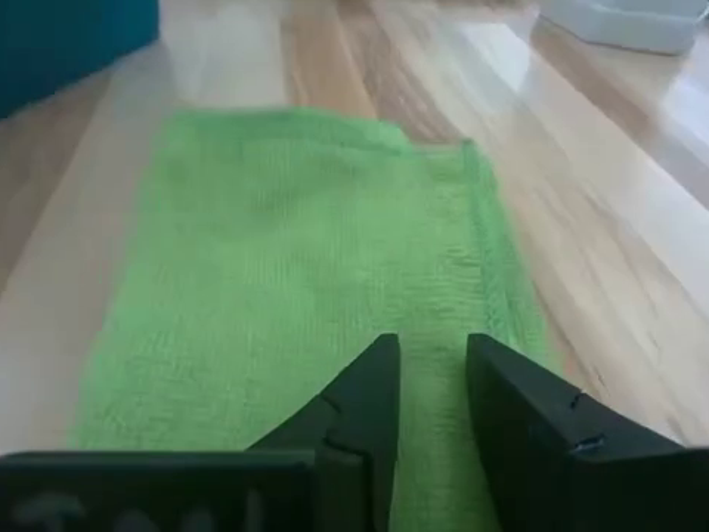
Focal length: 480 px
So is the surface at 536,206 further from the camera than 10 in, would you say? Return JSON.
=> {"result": false}
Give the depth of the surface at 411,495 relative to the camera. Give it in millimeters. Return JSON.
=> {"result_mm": 98}
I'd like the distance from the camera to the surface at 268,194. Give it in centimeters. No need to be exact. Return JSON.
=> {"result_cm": 17}
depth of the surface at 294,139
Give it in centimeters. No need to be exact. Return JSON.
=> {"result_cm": 20}
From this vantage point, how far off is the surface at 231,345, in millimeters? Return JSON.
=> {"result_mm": 129}
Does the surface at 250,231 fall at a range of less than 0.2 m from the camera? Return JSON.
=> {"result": true}
